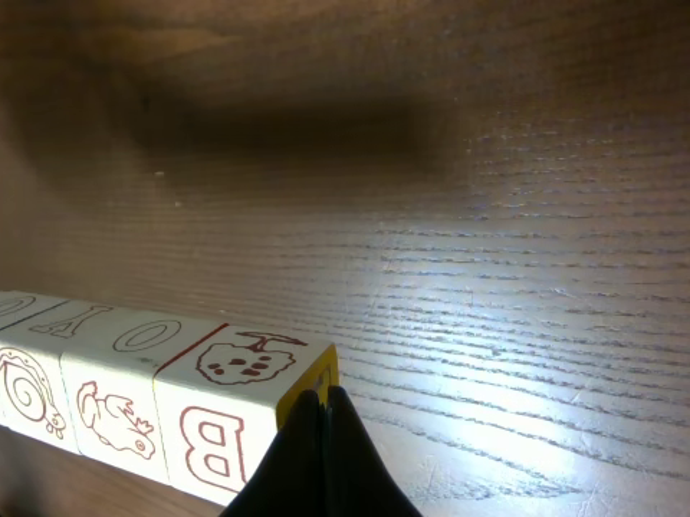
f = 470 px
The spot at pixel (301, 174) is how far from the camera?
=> 18.9 centimetres
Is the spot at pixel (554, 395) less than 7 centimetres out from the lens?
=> nope
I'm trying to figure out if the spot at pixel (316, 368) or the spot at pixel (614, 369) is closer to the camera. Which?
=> the spot at pixel (316, 368)
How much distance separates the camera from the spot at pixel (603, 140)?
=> 14.5 centimetres
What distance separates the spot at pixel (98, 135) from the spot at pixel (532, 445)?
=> 24.4 centimetres
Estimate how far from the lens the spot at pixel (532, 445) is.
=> 18.2 centimetres
